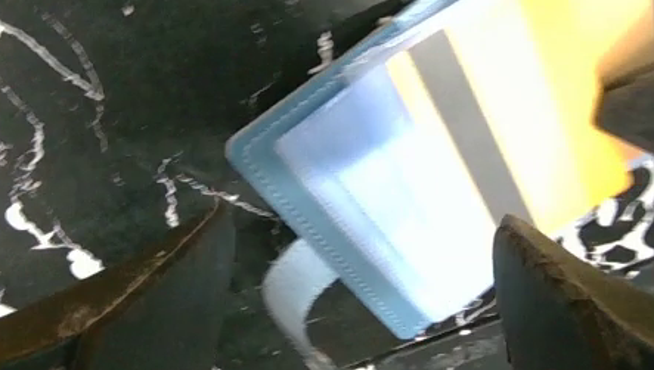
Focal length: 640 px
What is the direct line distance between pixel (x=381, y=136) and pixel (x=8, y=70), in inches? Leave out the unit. 3.8
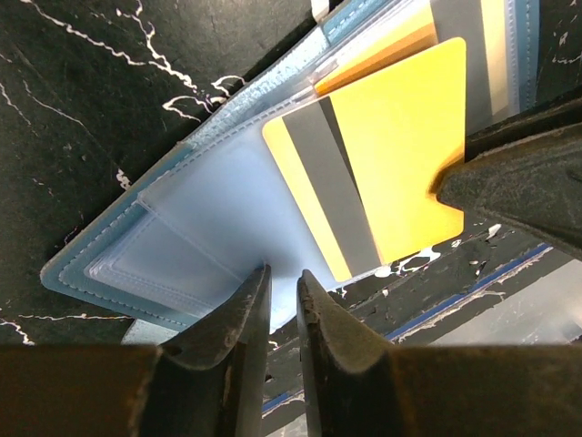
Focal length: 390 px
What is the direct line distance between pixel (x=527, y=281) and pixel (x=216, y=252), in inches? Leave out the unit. 11.0
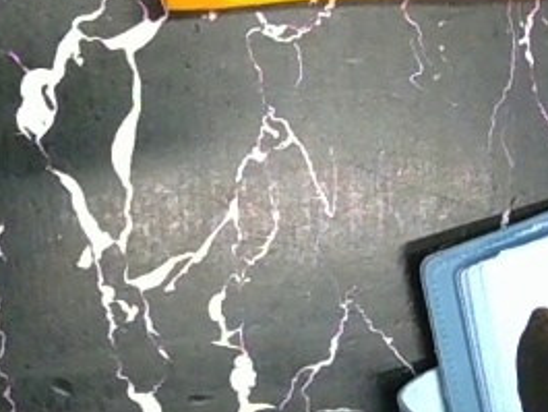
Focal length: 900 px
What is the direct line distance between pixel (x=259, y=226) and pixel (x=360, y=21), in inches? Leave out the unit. 2.8
